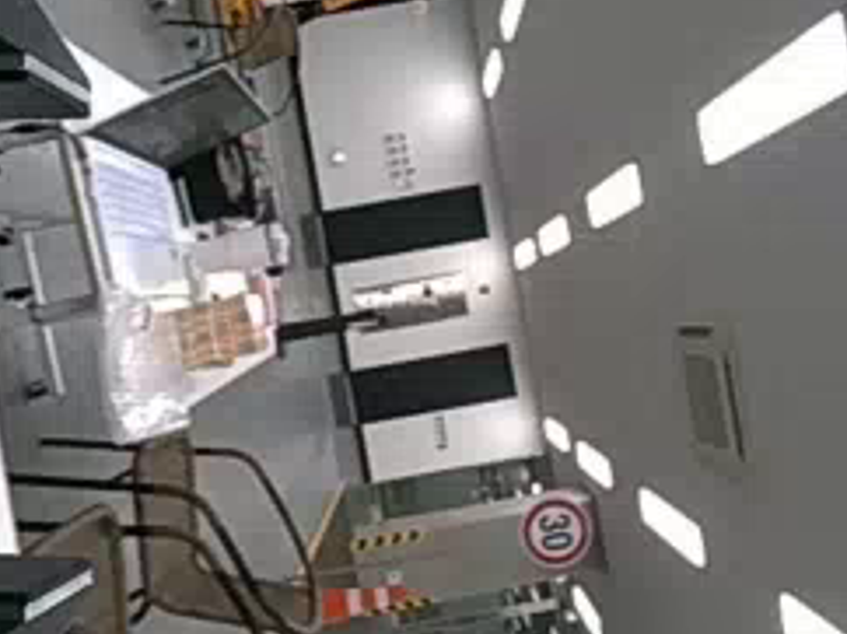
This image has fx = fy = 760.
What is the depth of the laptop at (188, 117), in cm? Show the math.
Physical size: about 22.7 cm
Endpoints: (123, 149), (249, 88)
Size in pixels = sqrt((249 - 123)^2 + (149 - 88)^2) = 140 px
Depth = focal length * physical size / size in pixels = 760 * 22.7 / 140 = 123.2 cm
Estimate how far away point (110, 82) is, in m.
1.265
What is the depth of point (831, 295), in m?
2.893
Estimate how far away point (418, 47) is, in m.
9.374
